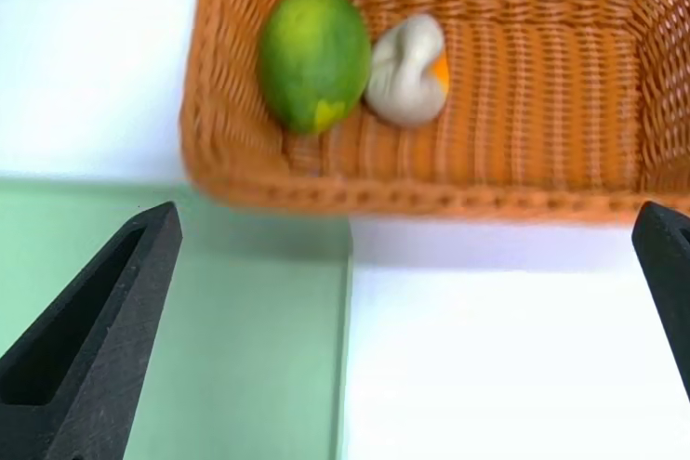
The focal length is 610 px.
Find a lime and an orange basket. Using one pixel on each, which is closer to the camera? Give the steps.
Lime: pixel (316, 46), depth ≈ 33.3 cm
Orange basket: pixel (602, 6), depth ≈ 37.9 cm
Comparison: 33.3 < 37.9
Closer to the camera: lime
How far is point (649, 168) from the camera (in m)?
0.361
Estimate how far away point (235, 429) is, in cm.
34.6
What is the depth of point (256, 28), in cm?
35.6
